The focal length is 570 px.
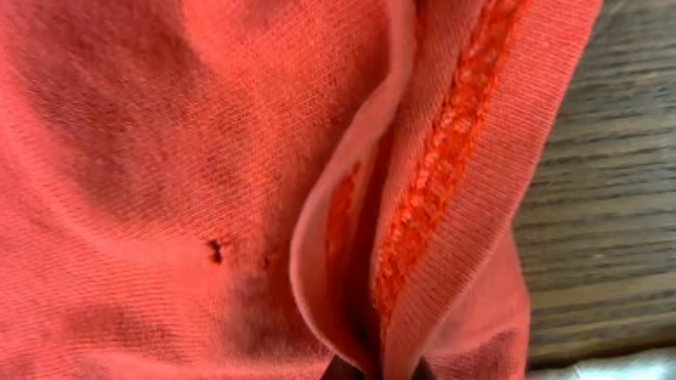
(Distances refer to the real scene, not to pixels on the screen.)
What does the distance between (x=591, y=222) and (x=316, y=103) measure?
0.044 m

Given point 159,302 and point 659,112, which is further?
point 159,302

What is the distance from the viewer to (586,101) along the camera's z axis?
0.239 feet

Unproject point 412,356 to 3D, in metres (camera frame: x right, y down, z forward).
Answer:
(0.011, 0.024, 0.082)

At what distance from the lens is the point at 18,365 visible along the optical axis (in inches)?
4.45

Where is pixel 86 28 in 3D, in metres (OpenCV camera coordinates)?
(-0.033, -0.021, 0.076)

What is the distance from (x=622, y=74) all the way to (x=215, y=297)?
70mm

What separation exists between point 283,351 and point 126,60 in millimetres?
53

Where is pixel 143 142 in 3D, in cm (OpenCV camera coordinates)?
(-2.7, -0.7, 8.3)

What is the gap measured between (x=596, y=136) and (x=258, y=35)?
0.047m

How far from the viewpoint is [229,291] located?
9.3cm

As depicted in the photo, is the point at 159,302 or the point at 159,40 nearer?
the point at 159,40

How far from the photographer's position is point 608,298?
88 millimetres

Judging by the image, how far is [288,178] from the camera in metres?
0.081

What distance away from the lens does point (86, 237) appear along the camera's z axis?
94mm

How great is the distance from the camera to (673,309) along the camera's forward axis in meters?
0.087

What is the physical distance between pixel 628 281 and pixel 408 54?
5.1 centimetres

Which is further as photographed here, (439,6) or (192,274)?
(192,274)

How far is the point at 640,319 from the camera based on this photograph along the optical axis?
89 millimetres

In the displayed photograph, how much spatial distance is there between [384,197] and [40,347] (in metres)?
0.073

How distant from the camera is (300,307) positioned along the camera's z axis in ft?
0.292
